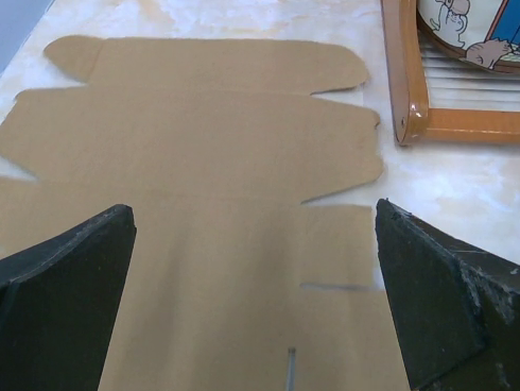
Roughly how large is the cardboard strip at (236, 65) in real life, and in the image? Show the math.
Real span: about 25.3 cm
Edge pixels: (51, 60), (365, 69)
Apparent span = sqrt((365 - 51)^2 + (69 - 60)^2) = 314 px
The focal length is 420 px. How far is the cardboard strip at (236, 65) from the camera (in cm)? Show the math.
Depth = focal length * real span / apparent span = 420 * 25.3 / 314 = 33.8 cm
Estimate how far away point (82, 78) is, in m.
0.33
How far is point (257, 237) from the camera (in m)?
0.24
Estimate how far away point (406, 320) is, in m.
0.12
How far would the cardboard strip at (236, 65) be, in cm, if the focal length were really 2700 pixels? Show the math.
Depth = focal length * real span / apparent span = 2700 * 25.3 / 314 = 217.5 cm
